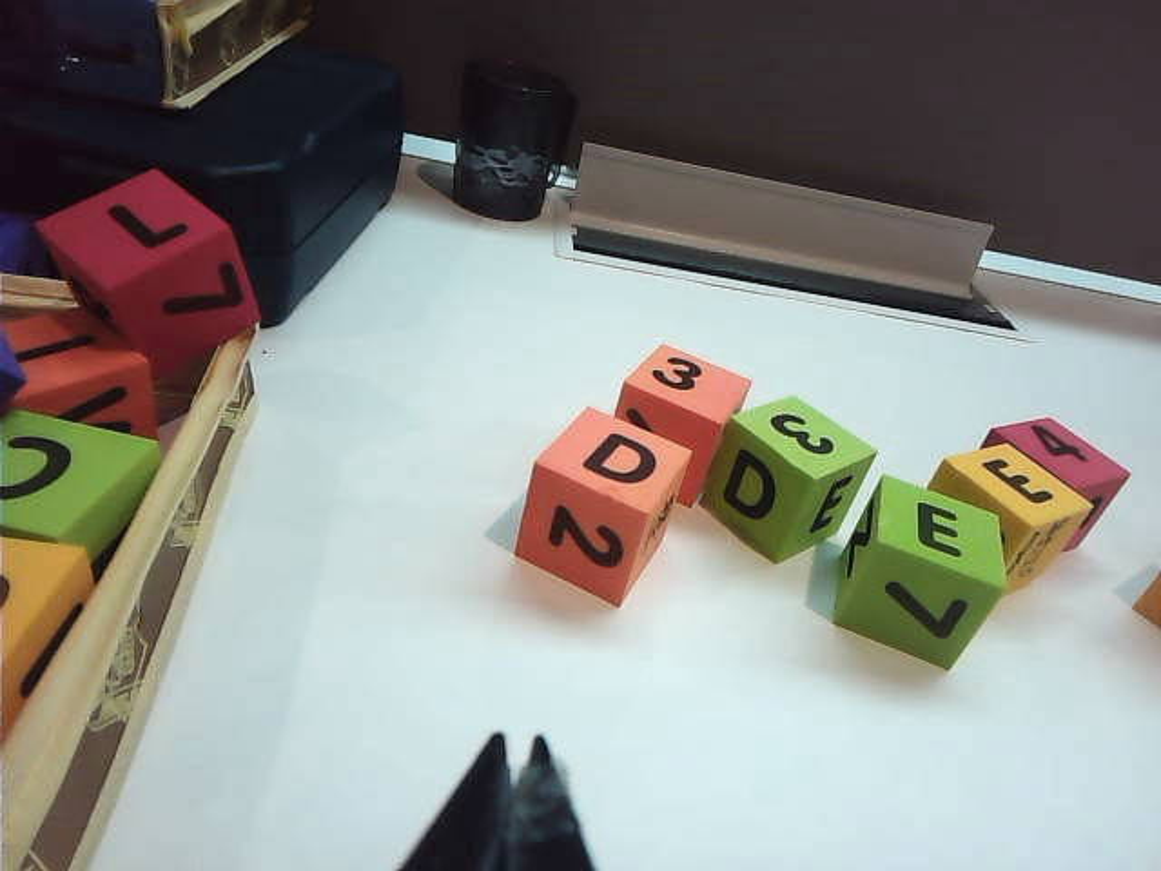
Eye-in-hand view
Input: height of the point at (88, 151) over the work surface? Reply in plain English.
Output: Relative to the work surface, the height of the point at (88, 151) is 3.3 in.
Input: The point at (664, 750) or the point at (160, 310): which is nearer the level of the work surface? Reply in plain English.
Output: Of the point at (664, 750) and the point at (160, 310), the point at (664, 750) is lower.
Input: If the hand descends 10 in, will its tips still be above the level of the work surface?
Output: No.
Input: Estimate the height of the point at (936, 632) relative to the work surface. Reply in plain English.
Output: Measured up from the work surface, the point at (936, 632) is at 0.6 in.
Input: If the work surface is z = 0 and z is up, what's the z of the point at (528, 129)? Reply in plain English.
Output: The point at (528, 129) is 2.7 in above the work surface.
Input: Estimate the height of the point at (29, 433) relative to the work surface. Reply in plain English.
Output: Relative to the work surface, the height of the point at (29, 433) is 2.1 in.
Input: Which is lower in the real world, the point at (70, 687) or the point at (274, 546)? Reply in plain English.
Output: Of the point at (70, 687) and the point at (274, 546), the point at (274, 546) is lower.
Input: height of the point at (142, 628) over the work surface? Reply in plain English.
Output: Relative to the work surface, the height of the point at (142, 628) is 0.7 in.
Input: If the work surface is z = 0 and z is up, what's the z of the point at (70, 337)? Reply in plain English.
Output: Relative to the work surface, the height of the point at (70, 337) is 2.1 in.
